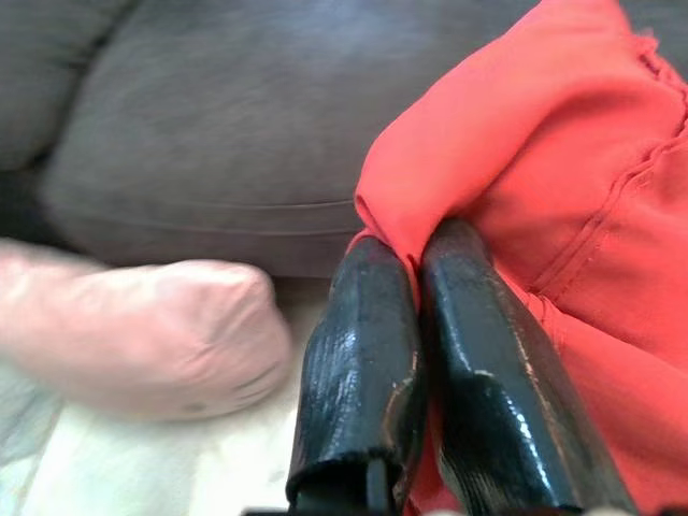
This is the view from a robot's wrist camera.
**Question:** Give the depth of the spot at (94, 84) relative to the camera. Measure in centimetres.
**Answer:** roughly 47.4 centimetres

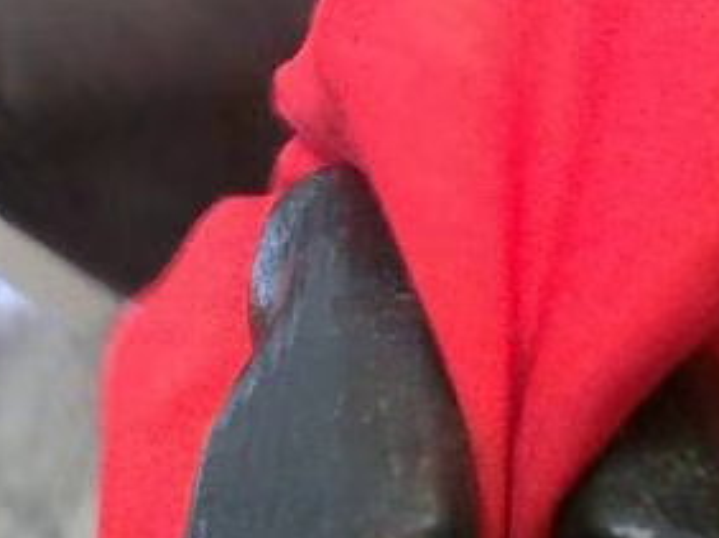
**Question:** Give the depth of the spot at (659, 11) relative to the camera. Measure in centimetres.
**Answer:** roughly 6.4 centimetres

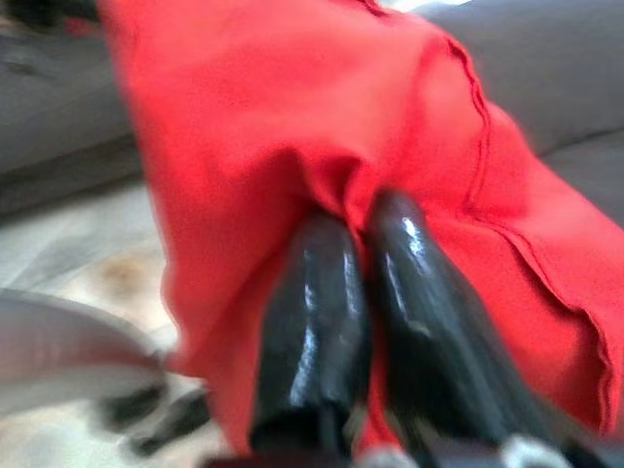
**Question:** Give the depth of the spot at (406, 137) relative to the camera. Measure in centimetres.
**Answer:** roughly 10.0 centimetres

